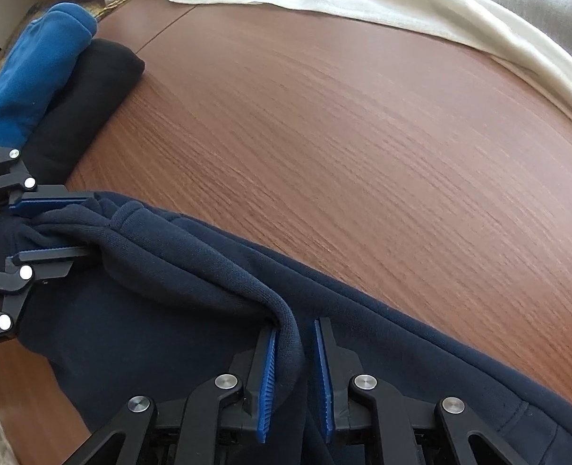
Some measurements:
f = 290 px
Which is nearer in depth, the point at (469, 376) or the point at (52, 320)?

The point at (469, 376)

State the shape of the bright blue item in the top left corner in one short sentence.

It is a rolled or folded bundle with a rounded end.

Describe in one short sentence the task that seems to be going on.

Robot grippers seem to be folding or spreading out a piece of dark navy fabric.

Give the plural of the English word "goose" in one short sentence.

The plural of "goose" is "geese".

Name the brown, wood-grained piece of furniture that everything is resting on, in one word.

Table

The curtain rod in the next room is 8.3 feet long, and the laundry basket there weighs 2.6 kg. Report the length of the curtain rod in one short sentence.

The curtain rod is 8.3 feet long.

